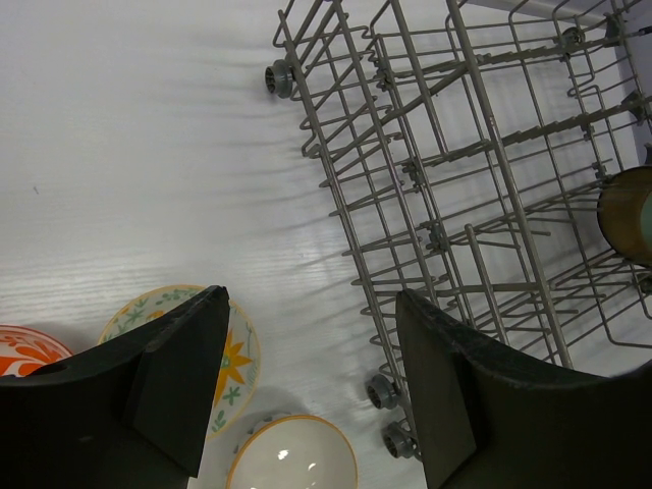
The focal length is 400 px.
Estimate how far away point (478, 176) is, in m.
0.48
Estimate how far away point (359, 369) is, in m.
0.40
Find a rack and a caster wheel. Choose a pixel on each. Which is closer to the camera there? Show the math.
Rack: pixel (449, 194), depth ≈ 46.8 cm
Caster wheel: pixel (381, 391), depth ≈ 38.7 cm
Comparison: 38.7 < 46.8
Closer: caster wheel
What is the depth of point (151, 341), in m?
0.09
